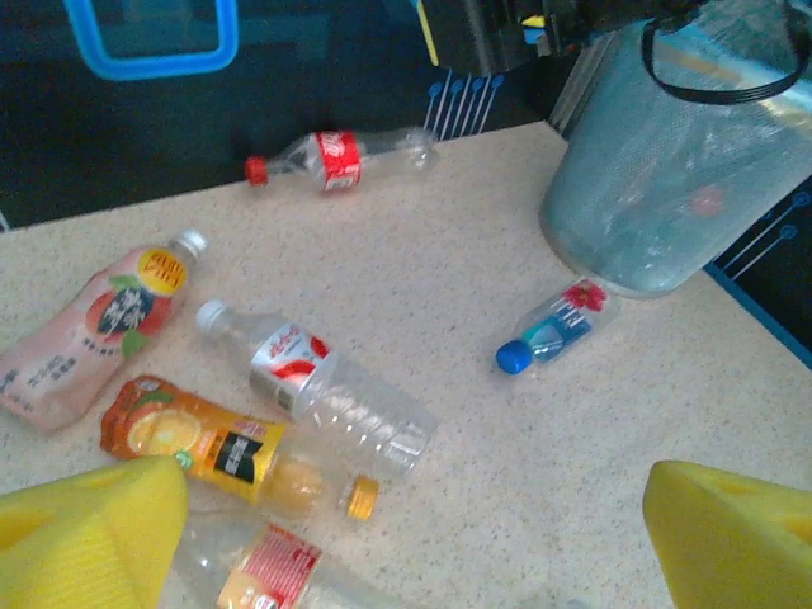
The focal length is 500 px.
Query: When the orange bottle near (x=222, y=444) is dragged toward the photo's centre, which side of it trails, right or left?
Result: Left.
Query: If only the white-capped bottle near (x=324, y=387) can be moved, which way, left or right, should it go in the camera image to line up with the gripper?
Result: Right.
